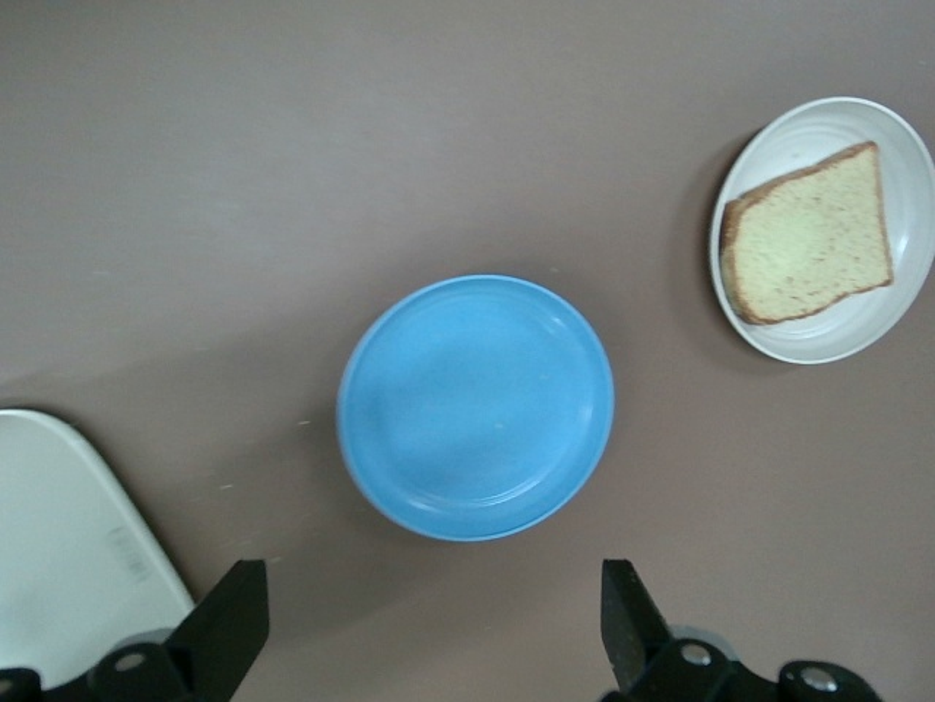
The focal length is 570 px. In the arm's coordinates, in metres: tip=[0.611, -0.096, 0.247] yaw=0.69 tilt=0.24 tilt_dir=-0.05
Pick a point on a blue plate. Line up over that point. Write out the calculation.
Blue plate: at (475, 401)
Spot straight below the gripper: (395, 360)
Gap right in the image ≈ 0.058 m
Gap up in the image ≈ -0.036 m
Image right, in the arm's axes = (cos(yaw), sin(yaw)) = (cos(0.69), sin(0.69)) = (0.771, 0.637)
Image up, in the arm's axes = (-sin(yaw), cos(yaw)) = (-0.637, 0.771)
Move = gap right * image right + gap up * image up = 0.058 * (0.771, 0.637) + (-0.036) * (-0.637, 0.771) = (0.068, 0.009) m
New position = tip + move = (0.611, -0.096) + (0.068, 0.009) = (0.679, -0.087) m
Length of the move = sqrt(0.068^2 + 0.009^2) = 0.069 m
Lined up before the move (within 0.02 m)? 0.069 >= 0.02, so no
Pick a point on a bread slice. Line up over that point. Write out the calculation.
Bread slice: at (804, 237)
Spot straight below the gripper: (395, 360)
Gap right in the image ≈ 0.318 m
Gap up in the image ≈ 0.079 m
Image right, in the arm's axes = (cos(yaw), sin(yaw)) = (cos(0.69), sin(0.69)) = (0.771, 0.637)
Image up, in the arm's axes = (-sin(yaw), cos(yaw)) = (-0.637, 0.771)
Move = gap right * image right + gap up * image up = 0.318 * (0.771, 0.637) + 0.079 * (-0.637, 0.771) = (0.195, 0.263) m
New position = tip + move = (0.611, -0.096) + (0.195, 0.263) = (0.806, 0.167) m
Length of the move = sqrt(0.195^2 + 0.263^2) = 0.327 m
Lined up before the move (within 0.02 m)? 0.327 >= 0.02, so no
